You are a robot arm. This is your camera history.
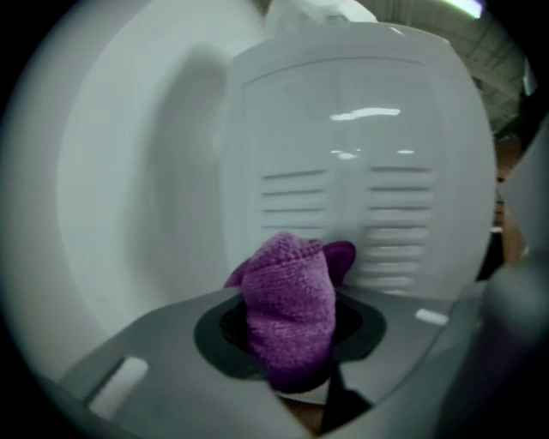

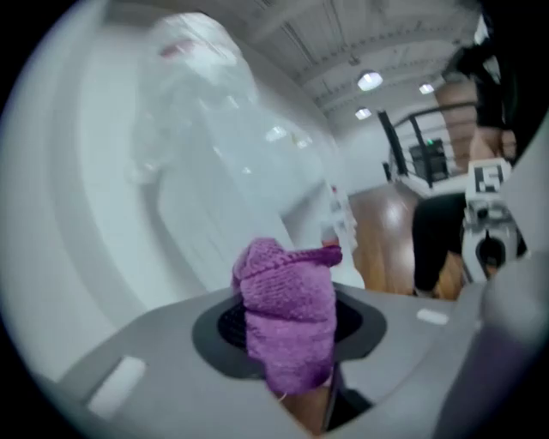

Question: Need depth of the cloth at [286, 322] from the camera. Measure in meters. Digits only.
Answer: 0.063

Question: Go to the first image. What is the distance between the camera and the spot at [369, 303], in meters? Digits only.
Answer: 0.056

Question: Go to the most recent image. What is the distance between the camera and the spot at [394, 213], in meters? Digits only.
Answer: 1.247

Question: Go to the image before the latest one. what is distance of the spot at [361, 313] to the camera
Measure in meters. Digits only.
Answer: 0.052

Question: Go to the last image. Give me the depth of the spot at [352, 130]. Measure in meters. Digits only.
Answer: 3.567

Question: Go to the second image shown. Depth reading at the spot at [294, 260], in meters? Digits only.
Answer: 0.075

